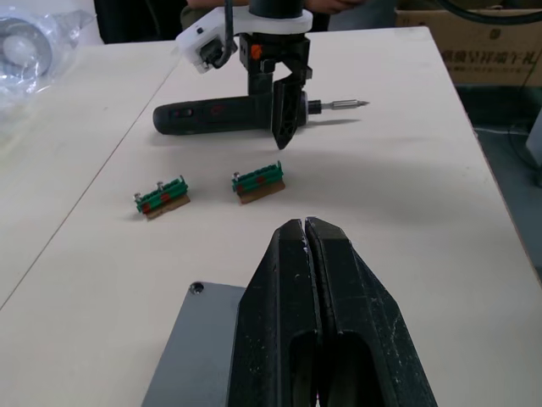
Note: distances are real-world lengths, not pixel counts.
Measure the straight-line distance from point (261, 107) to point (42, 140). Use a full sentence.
Between point (261, 107) and point (42, 140), the distance is 0.298 metres.
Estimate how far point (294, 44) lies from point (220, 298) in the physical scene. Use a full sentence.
Point (294, 44) lies at a distance from point (220, 298) of about 0.209 metres.
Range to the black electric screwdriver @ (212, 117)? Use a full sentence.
The black electric screwdriver @ (212, 117) sits 0.361 metres from the camera.
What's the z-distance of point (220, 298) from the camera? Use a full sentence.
The depth of point (220, 298) is 0.182 metres.
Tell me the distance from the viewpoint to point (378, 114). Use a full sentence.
Looking through the camera, point (378, 114) is about 0.377 metres away.
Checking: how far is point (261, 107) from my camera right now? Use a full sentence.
The range from the camera to point (261, 107) is 0.353 metres.
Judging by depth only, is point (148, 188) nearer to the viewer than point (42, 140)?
Yes
